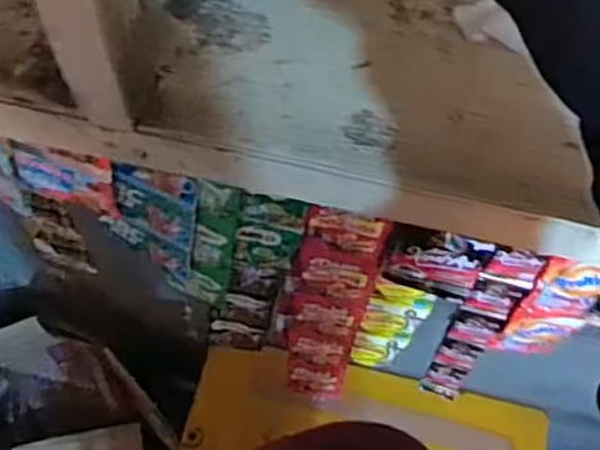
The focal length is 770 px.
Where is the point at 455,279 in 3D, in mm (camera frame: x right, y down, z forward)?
(156, 55, 767)

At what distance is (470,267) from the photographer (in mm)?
735

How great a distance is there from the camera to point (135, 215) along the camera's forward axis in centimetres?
79.8

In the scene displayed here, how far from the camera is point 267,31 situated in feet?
1.604

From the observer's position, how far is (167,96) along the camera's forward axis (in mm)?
467

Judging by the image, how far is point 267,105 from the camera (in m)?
0.458

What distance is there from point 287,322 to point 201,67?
593 millimetres

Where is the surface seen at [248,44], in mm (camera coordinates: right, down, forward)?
(-32, -114, 485)

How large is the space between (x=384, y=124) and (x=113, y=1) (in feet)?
0.558

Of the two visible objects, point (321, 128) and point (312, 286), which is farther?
point (312, 286)

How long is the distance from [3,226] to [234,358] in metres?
0.537

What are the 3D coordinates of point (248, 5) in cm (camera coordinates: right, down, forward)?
(-3.3, -14.3, 49.9)

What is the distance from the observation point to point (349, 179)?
45.4cm

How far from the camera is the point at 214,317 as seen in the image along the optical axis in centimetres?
114.4

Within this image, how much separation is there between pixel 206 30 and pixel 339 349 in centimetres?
64.6

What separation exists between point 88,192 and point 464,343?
48.2cm

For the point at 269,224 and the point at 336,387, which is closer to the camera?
the point at 269,224

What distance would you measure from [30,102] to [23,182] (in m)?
0.376

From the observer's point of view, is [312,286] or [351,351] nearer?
[312,286]

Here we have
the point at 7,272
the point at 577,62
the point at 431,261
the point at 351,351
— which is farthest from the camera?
the point at 7,272

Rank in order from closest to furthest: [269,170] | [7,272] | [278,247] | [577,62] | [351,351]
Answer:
[577,62], [269,170], [278,247], [351,351], [7,272]

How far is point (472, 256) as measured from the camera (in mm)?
719

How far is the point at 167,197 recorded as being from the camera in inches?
29.43
